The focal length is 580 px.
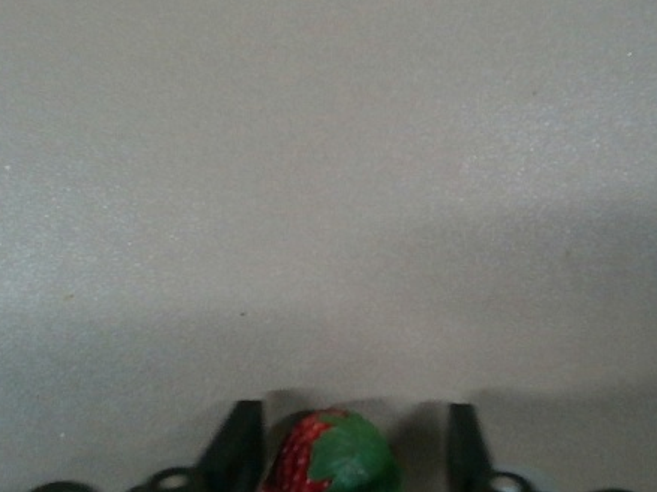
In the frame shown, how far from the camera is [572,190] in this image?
0.162 m

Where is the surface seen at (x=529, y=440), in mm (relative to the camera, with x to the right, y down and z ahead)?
(57, 56, 161)

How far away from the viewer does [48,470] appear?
0.550ft

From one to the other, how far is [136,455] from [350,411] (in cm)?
6.0

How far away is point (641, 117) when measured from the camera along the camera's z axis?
6.37 inches

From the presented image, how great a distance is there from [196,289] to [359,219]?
50 millimetres

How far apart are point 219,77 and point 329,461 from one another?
0.356ft

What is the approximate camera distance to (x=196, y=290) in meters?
0.167

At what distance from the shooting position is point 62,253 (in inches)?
6.64

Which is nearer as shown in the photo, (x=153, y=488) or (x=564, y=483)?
(x=153, y=488)

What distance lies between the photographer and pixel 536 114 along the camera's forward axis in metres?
0.163

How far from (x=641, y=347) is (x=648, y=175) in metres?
0.051

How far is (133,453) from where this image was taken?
0.547ft

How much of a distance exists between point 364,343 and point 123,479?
0.249 feet

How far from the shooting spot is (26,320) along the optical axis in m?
0.169

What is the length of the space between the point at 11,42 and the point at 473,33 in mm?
131

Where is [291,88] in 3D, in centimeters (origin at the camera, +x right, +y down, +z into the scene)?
(-1.0, -4.5, 16.7)

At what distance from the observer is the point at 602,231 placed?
0.162m

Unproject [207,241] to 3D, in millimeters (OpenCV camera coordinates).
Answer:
(-33, -1, 167)

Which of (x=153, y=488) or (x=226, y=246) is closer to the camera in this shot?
(x=153, y=488)
